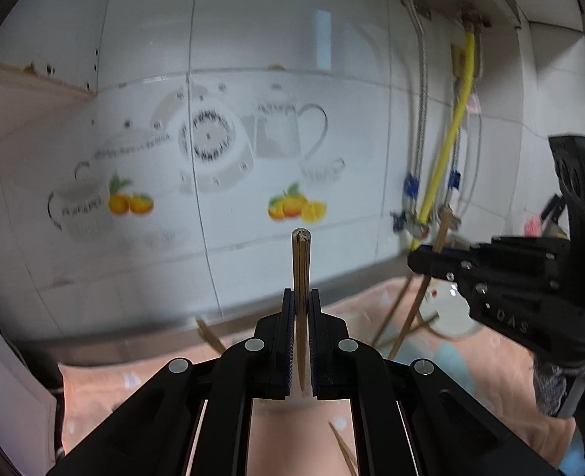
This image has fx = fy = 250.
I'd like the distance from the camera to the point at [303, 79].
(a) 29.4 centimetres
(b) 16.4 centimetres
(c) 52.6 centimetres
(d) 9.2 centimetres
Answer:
a
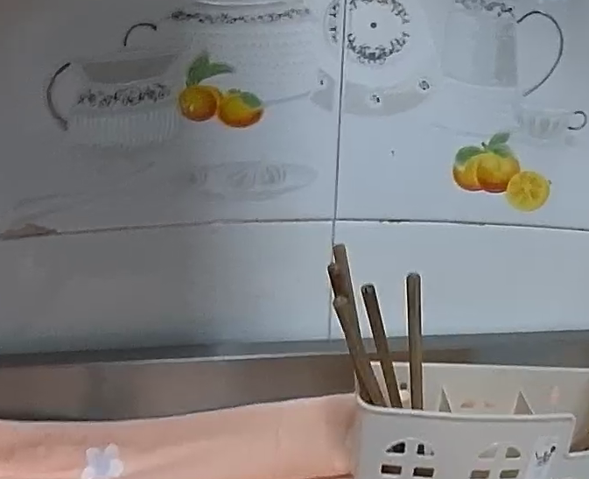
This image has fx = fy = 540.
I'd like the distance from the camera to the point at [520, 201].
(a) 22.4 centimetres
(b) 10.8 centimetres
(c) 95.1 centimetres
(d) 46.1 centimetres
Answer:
d
